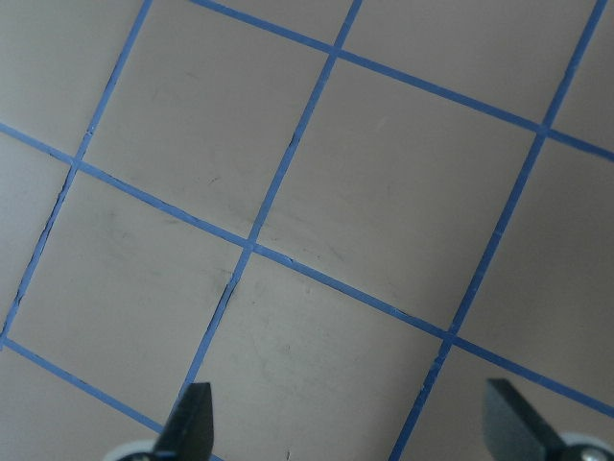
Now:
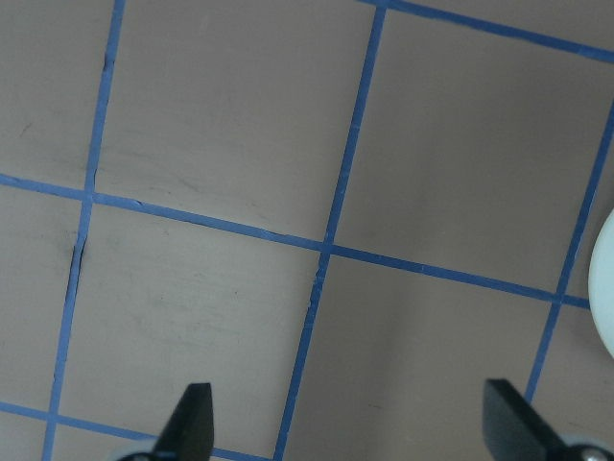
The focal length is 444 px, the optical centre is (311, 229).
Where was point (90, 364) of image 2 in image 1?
[212, 392]
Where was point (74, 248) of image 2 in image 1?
[226, 286]
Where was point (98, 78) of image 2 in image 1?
[283, 151]
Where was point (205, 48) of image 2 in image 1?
[378, 143]
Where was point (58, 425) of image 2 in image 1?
hidden
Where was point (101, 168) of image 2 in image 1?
[266, 224]
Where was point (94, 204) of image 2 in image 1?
[253, 252]
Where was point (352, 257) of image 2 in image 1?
[472, 353]
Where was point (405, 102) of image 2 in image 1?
[549, 221]
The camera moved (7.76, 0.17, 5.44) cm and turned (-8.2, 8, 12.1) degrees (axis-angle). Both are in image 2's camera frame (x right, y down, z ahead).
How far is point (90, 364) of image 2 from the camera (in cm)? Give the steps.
Same point in image 1: (212, 392)
Lens distortion: small
With the camera's turn undone = (212, 392) rotated by (8.2, -8, -12.1) degrees = (181, 351)
Shift in x = 181 - 90 = 91 px
Pixels from centre = 181 - 311 = -130 px
Depth = (focal length * move right - pixels from centre * move ahead) / shift = (444 * 7.76 - (-130) * 5.44) / 91 = (3445.44 - (-707.2)) / 91 = 4152.64 / 91 = 45.6 cm
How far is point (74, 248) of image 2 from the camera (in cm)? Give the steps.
Same point in image 1: (226, 286)
Lens distortion: small
With the camera's turn undone = (226, 286) rotated by (8.2, -8, -12.1) degrees = (169, 247)
Shift in x = 169 - 74 = 95 px
Pixels from centre = 169 - 311 = -142 px
Depth = (focal length * move right - pixels from centre * move ahead) / shift = (444 * 7.76 - (-142) * 5.44) / 95 = (3445.44 - (-772.48)) / 95 = 4217.92 / 95 = 44.4 cm
